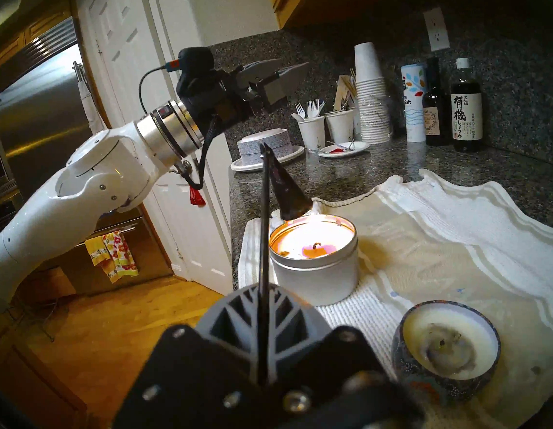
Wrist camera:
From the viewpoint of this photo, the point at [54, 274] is 1736 mm away.
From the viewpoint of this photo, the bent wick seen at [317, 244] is 203 mm away.
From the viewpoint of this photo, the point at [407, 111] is 645 mm away.
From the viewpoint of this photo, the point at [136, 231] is 1697 mm away.
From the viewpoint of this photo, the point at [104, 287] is 1837 mm away.
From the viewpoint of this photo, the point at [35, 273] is 1703 mm away.
